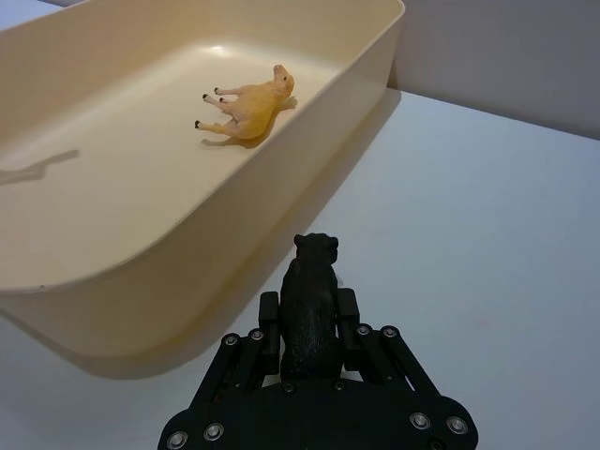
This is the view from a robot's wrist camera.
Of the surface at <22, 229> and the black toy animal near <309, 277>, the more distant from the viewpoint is the surface at <22, 229>.
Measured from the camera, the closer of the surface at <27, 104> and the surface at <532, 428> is the surface at <532, 428>.
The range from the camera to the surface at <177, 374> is 18.2 centimetres.
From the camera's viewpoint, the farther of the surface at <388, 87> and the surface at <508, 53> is the surface at <388, 87>.
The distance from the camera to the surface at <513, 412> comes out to 17.2 centimetres.
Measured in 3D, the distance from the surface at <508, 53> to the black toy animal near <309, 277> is 28.0 centimetres.
